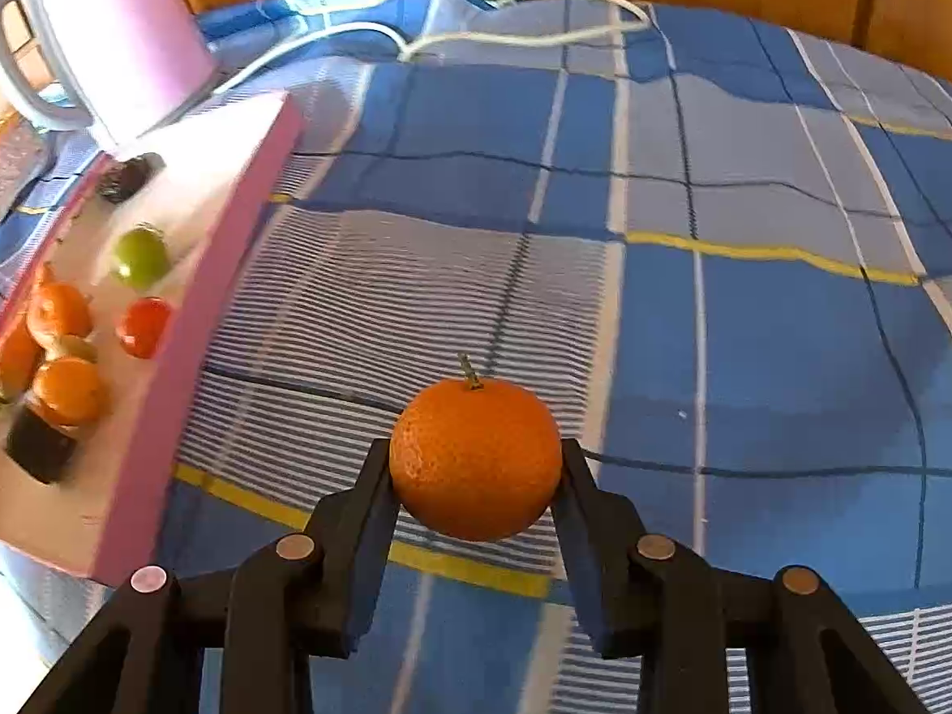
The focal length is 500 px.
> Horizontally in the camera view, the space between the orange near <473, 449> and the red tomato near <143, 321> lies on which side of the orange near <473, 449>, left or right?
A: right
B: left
B
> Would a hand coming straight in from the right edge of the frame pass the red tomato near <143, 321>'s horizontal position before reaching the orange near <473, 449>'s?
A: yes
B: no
B
